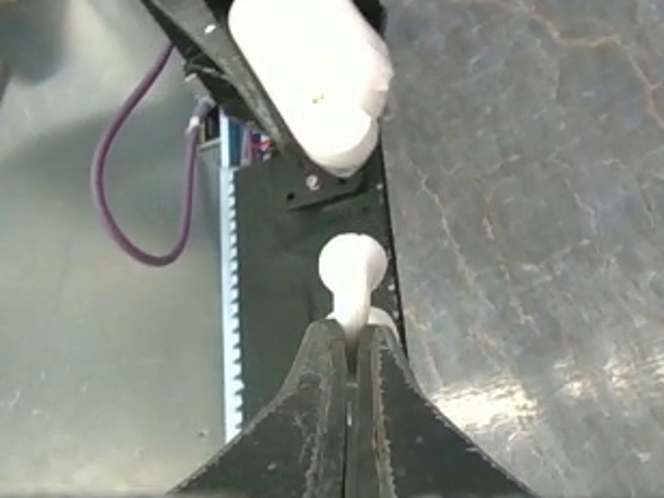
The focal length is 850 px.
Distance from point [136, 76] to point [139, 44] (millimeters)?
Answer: 35mm
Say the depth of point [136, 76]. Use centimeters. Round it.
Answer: 73cm
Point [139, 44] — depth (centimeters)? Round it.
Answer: 75cm
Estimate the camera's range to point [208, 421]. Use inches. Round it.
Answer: 22in
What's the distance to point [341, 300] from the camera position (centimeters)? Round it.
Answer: 15cm
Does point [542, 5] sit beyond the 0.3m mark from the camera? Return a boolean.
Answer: True
